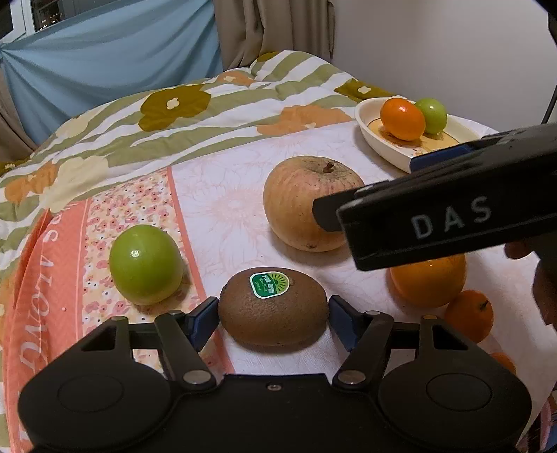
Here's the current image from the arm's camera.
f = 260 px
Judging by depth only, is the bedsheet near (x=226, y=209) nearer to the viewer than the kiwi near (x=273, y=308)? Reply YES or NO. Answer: NO
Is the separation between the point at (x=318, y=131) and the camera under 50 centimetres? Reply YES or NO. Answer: YES
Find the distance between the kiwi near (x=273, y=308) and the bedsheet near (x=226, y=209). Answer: I get 128 millimetres.
